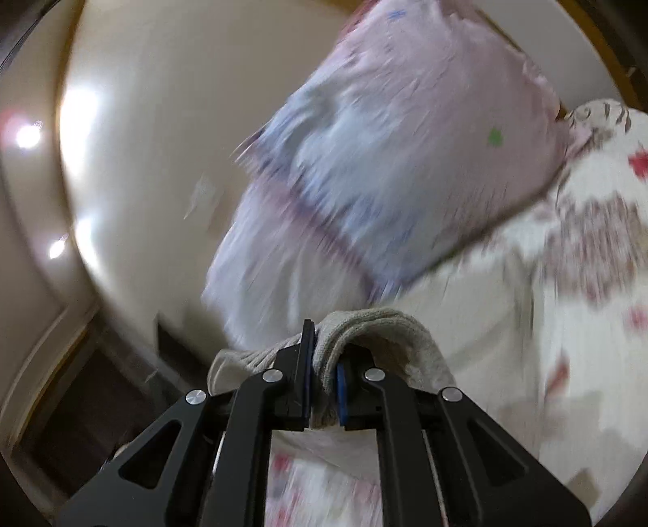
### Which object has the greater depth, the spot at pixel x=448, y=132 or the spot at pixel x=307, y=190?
the spot at pixel x=307, y=190

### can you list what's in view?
there's a black gripper, a beige cloth, pale pillows, floral fabric, a shiny cream surface and some bright lights.

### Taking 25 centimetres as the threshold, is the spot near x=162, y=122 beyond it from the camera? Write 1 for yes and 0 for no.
1

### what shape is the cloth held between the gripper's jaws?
bunched up into a rounded fold

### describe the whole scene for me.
a black two-jawed gripper is pinching a bunched-up piece of beige fabric. behind it are pale pinkish pillows stacked up, with white fabric printed with flowers on the right. a glossy cream surface curves up on the left, with a few bright lights shining there.

